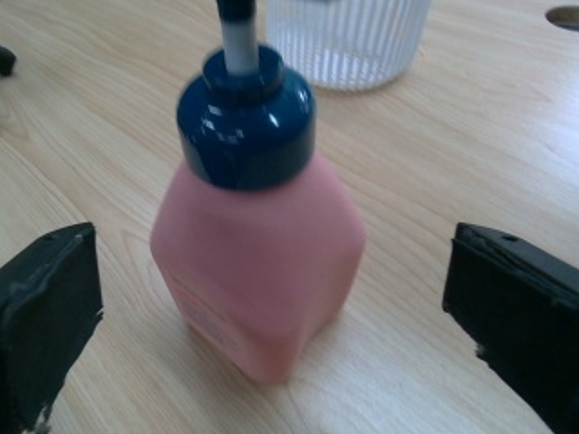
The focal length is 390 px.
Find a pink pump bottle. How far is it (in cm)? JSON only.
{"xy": [259, 230], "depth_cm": 11.2}
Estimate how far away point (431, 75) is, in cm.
31.3
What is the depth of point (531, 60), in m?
0.314
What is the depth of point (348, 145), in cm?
27.2
